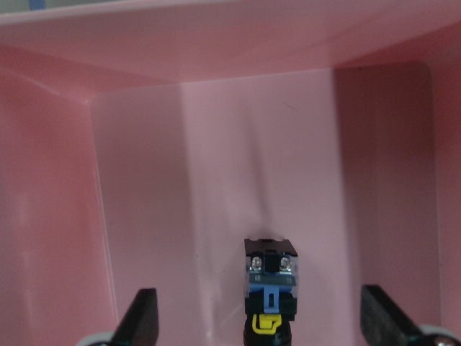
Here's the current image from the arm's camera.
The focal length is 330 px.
the button at (270, 288) camera range: 185 mm
the button at (270, 288) horizontal offset from tool tip: right by 9 mm
